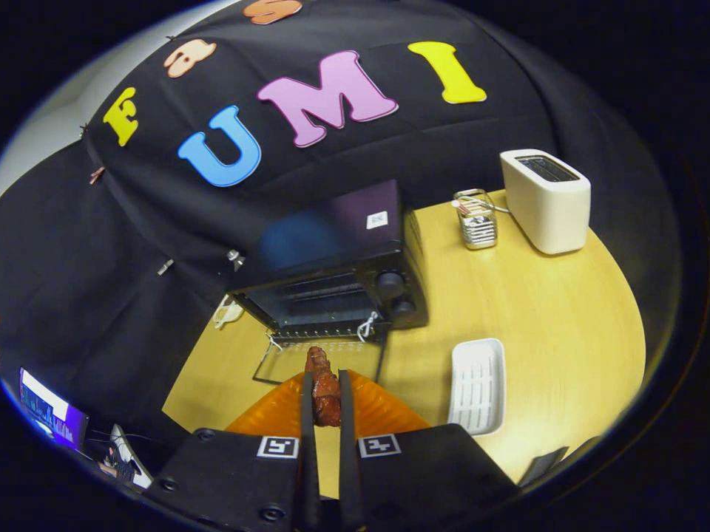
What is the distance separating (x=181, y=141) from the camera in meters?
0.62

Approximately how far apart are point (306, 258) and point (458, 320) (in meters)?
0.27

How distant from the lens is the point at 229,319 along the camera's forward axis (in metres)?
0.65

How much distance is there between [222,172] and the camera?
0.73 meters

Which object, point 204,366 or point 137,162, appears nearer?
point 204,366

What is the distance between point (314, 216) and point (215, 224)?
640 millimetres

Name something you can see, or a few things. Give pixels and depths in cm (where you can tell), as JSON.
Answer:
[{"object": "orange ribbed plate", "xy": [279, 409], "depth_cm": 8.5}, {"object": "pale wooden table", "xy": [554, 326]}, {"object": "white two-slot toaster", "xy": [546, 201]}, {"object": "small clear glass jar", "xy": [477, 219]}, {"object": "white rectangular ribbed tray", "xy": [478, 386], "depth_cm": 25.4}]

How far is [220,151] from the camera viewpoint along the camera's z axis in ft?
2.21

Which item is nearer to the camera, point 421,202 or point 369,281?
point 369,281

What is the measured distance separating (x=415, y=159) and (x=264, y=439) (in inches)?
31.06

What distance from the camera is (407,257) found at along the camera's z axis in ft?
0.95

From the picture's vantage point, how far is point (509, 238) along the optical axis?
1.470ft

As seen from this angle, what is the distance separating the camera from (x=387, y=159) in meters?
0.68

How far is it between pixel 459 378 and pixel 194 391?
66.1cm

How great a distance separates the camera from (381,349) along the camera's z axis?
393 mm

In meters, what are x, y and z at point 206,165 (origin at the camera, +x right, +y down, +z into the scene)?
(-0.537, -0.447, 0.709)

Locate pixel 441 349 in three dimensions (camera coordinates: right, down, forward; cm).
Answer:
(14.0, 14.8, 34.8)

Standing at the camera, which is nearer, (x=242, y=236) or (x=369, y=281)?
(x=369, y=281)
